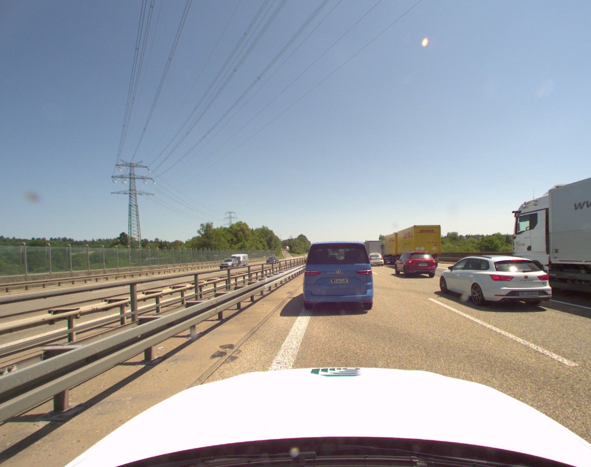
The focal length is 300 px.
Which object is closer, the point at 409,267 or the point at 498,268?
the point at 498,268

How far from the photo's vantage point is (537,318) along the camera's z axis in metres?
6.13

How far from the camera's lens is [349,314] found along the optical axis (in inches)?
288

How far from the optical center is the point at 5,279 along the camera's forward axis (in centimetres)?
2475

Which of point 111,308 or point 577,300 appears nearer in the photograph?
point 111,308

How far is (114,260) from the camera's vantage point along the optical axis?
36.4 meters

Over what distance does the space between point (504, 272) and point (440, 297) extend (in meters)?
2.71

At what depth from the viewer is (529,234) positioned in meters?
10.6

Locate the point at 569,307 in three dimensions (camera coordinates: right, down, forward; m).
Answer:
(7.30, 1.94, 7.12)

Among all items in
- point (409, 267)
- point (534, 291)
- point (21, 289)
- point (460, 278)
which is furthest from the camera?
point (21, 289)

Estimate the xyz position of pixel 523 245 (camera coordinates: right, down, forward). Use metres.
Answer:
(8.98, 0.43, 10.90)

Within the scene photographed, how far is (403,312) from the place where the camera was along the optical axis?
729cm

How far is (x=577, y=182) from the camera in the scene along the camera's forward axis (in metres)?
8.32

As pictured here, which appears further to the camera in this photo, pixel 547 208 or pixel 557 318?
pixel 547 208

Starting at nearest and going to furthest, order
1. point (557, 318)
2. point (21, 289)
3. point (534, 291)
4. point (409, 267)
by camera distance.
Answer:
point (557, 318)
point (534, 291)
point (409, 267)
point (21, 289)

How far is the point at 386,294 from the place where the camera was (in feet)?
35.4

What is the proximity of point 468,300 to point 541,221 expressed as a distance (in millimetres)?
4425

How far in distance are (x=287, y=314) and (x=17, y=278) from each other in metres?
27.3

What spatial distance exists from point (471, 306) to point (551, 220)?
4640mm

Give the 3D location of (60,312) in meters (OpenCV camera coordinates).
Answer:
(-4.25, 1.46, 6.07)

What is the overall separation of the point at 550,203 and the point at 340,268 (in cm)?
804

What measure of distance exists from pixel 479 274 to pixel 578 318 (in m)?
2.47

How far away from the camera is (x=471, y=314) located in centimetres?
678
